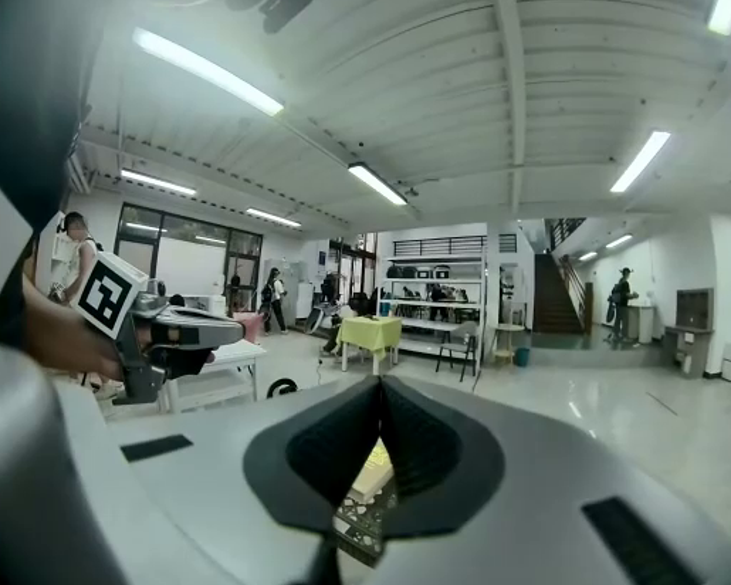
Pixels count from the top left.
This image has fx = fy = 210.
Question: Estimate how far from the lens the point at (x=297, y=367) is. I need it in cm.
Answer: 312.1 cm.

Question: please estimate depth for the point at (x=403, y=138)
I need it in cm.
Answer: 200.4 cm.

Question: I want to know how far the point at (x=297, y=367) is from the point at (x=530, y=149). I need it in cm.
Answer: 422.6 cm.

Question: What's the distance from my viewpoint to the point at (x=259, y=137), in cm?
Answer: 201.2 cm.

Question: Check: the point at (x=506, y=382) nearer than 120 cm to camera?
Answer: No.

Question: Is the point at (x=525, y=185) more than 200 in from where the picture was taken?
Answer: No.

